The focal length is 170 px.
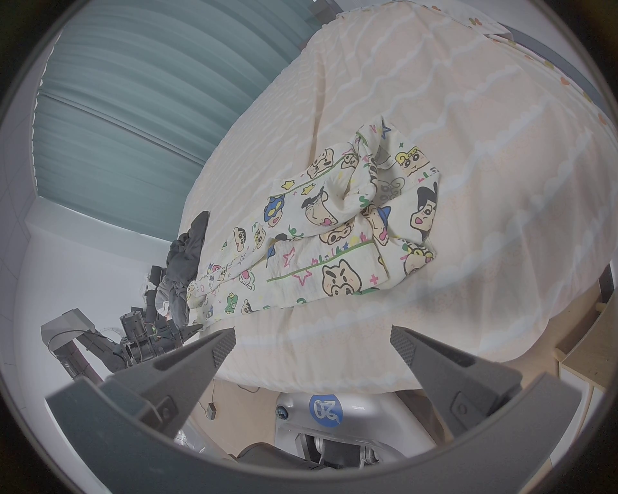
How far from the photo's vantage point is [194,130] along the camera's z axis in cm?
115.9

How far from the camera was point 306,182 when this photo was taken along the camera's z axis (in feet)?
0.740

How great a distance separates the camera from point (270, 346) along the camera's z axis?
0.755 feet

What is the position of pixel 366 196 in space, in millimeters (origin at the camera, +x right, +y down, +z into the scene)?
(49, -44, 133)

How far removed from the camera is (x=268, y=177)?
0.358m

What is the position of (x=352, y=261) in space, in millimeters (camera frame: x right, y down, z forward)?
(40, 13, 148)

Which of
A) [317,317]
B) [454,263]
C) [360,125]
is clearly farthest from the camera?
[360,125]

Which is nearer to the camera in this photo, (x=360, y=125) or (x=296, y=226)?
(x=296, y=226)

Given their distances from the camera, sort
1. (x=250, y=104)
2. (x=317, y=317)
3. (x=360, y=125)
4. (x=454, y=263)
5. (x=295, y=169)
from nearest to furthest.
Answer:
1. (x=454, y=263)
2. (x=317, y=317)
3. (x=360, y=125)
4. (x=295, y=169)
5. (x=250, y=104)

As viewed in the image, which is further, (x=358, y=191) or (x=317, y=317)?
(x=317, y=317)

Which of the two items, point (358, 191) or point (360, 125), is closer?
point (358, 191)

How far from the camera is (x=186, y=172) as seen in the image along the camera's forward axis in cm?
146.6

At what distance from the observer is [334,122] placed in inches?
10.34

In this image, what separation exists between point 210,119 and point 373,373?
1871mm

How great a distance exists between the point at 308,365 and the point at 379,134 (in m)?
0.304

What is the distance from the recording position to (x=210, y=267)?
414mm

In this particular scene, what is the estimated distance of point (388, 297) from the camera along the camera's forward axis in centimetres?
15.0

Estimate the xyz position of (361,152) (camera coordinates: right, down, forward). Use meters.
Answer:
(0.056, -0.100, 0.156)

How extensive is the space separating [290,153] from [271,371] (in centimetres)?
40.9

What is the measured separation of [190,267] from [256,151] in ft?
1.517

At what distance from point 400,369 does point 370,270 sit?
0.347ft

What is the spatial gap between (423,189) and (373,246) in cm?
7.7

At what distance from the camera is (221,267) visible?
0.344m
